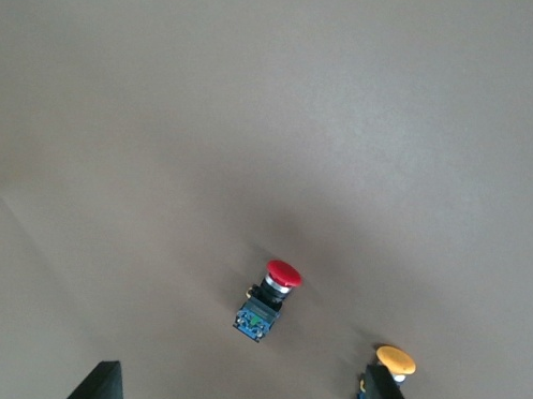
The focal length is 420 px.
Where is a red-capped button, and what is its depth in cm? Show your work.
Location: (280, 270)
Opposite edges: (270, 261), (295, 286)
Apparent span = √((295 - 270)² + (286 - 261)²) = 35 px
Real span ≈ 3.6 cm
Distance from the camera = focal length × real span / apparent span = 420 × 3.6 / 35 = 43.2 cm
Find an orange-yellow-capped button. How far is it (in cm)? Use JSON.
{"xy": [399, 364], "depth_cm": 39.6}
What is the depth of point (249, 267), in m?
0.44
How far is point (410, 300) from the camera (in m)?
0.41
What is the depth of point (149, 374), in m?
0.47
